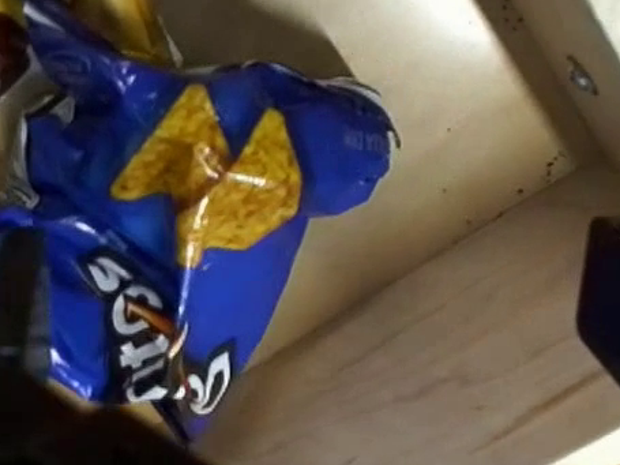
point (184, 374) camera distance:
26 centimetres.
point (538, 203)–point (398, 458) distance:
9 centimetres.
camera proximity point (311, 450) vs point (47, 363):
Point (47, 363).
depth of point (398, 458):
29 centimetres.
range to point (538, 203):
32 centimetres.
